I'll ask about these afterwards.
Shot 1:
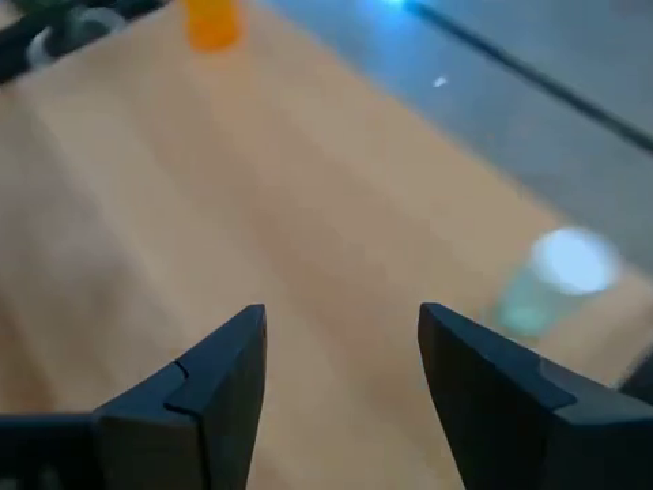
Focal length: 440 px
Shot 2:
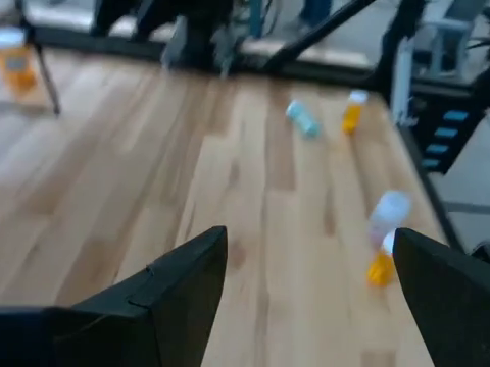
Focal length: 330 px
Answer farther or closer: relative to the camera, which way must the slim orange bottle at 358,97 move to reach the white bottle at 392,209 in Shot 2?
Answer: closer
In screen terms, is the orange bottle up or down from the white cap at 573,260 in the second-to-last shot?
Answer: up
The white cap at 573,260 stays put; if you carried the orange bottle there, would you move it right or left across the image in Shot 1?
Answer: right
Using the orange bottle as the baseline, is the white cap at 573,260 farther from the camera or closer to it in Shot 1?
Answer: closer
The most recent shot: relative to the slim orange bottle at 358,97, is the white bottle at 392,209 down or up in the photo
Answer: down
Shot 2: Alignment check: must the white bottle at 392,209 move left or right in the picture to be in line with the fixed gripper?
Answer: left
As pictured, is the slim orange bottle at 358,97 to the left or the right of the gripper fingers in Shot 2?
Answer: right
